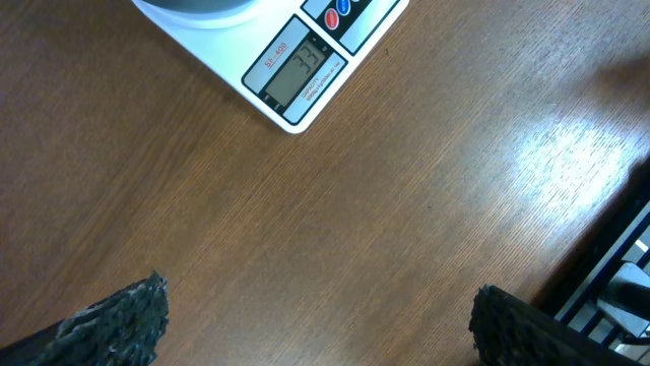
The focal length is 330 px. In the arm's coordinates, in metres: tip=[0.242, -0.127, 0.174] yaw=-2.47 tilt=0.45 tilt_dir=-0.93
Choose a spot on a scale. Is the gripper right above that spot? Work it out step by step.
Scale: pixel (285, 49)
Going straight down, the gripper lands at: (320, 221)
Offset right in the image ≈ -0.028 m
Offset up in the image ≈ 0.136 m
Image right, in the arm's axes = (cos(yaw), sin(yaw)) = (cos(-2.47), sin(-2.47)) = (-0.783, -0.622)
Image up, in the arm's axes = (-sin(yaw), cos(yaw)) = (0.622, -0.783)
Move = offset right × image right + offset up × image up = -0.028 × (-0.783, -0.622) + 0.136 × (0.622, -0.783) = (0.107, -0.089) m
New position = tip + move = (0.242, -0.127) + (0.107, -0.089) = (0.349, -0.216) m
Length of the move = √(0.107² + (-0.089)²) = 0.139 m
Lined up (within 0.02 m)? 0.139 ≥ 0.02, so no
